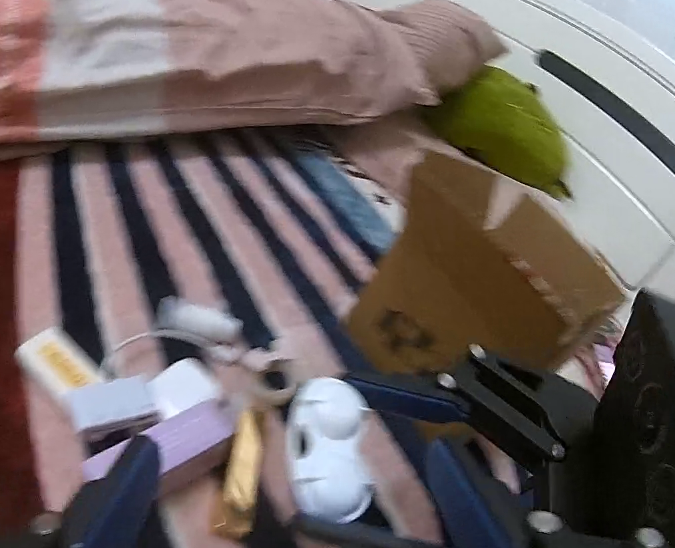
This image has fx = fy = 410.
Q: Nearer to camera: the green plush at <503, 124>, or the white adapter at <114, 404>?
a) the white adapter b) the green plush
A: a
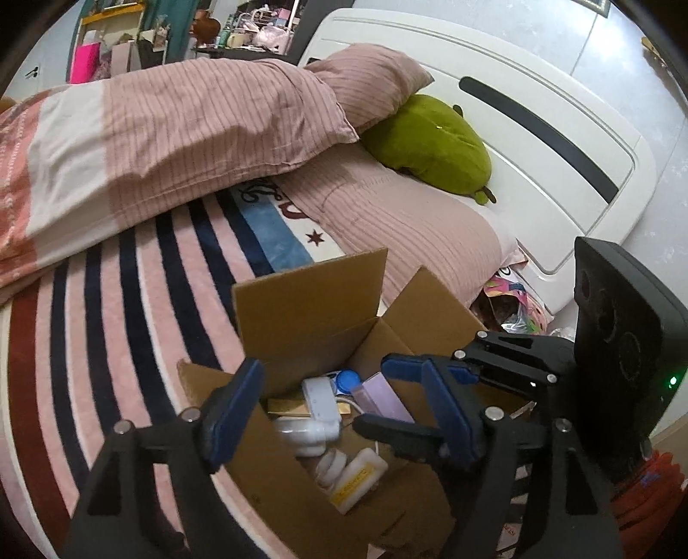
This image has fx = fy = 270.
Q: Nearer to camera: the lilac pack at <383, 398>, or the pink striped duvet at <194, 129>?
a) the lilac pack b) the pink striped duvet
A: a
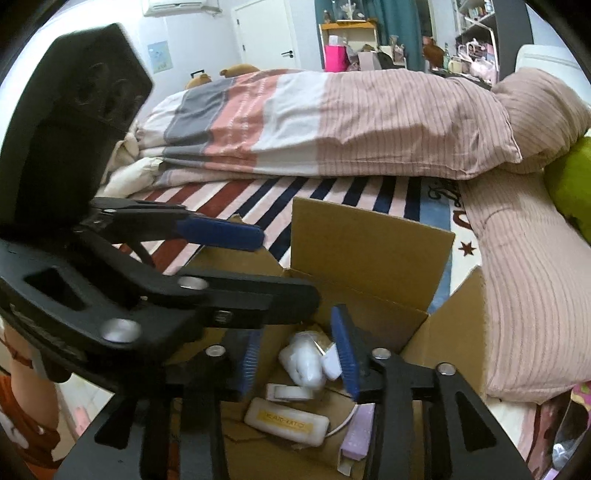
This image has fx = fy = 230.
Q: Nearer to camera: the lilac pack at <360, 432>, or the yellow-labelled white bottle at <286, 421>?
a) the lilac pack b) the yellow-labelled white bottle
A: a
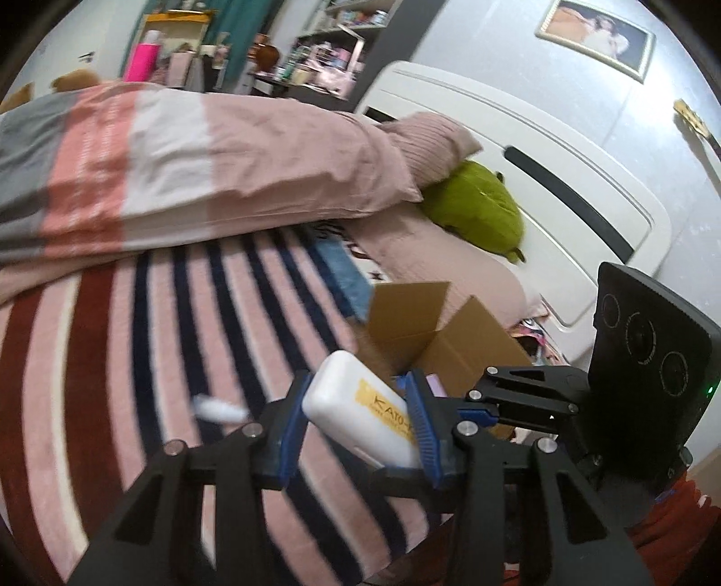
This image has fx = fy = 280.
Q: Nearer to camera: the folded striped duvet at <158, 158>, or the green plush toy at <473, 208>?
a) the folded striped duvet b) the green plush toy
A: a
